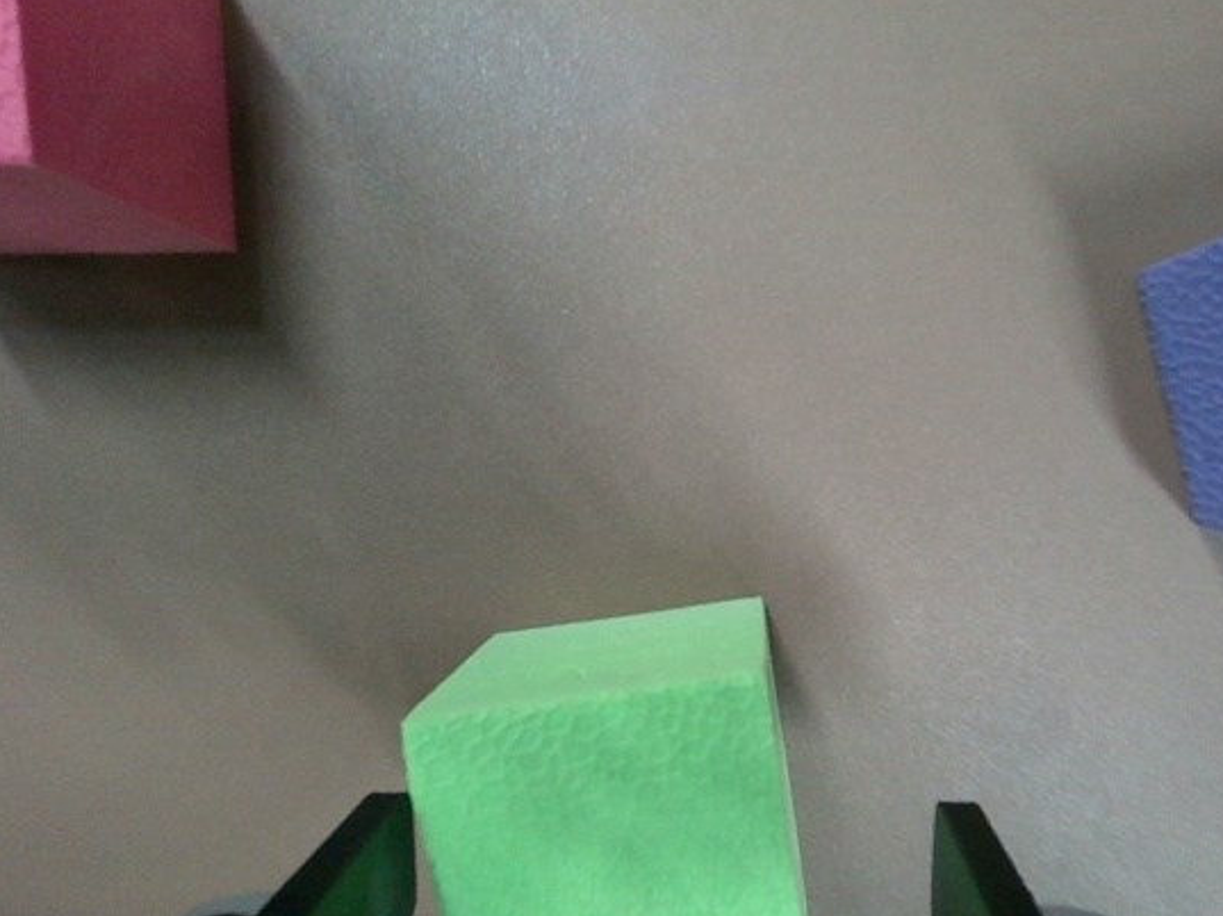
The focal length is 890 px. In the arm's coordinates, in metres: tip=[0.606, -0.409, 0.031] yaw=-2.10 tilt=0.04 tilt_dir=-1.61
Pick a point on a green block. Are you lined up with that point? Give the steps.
Green block: at (600, 784)
Going straight down, the gripper lands at: (675, 845)
Gap right in the image ≈ -0.011 m
Gap up in the image ≈ 0.023 m
Image right, in the arm's axes = (cos(yaw), sin(yaw)) = (cos(-2.10), sin(-2.10)) = (-0.505, -0.863)
Image up, in the arm's axes = (-sin(yaw), cos(yaw)) = (0.863, -0.505)
Move = gap right · image right + gap up · image up = -0.011 · (-0.505, -0.863) + 0.023 · (0.863, -0.505) = (0.025, -0.002) m
Target = tip + move = (0.606, -0.409) + (0.025, -0.002) = (0.631, -0.411) m
Length of the move = √(0.025² + (-0.002)²) = 0.025 m
Lined up (within 0.02 m)? 0.025 ≥ 0.02, so no
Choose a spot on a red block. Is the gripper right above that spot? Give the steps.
Red block: at (115, 165)
Going straight down, the gripper lands at: (675, 845)
Gap right in the image ≈ -0.090 m
Gap up in the image ≈ 0.121 m
Image right, in the arm's axes = (cos(yaw), sin(yaw)) = (cos(-2.10), sin(-2.10)) = (-0.505, -0.863)
Image up, in the arm's axes = (-sin(yaw), cos(yaw)) = (0.863, -0.505)
Move = gap right · image right + gap up · image up = -0.090 · (-0.505, -0.863) + 0.121 · (0.863, -0.505) = (0.150, 0.017) m
Target = tip + move = (0.606, -0.409) + (0.150, 0.017) = (0.756, -0.392) m
Length of the move = √(0.150² + 0.017²) = 0.151 m
Lined up (within 0.02 m)? 0.151 ≥ 0.02, so no
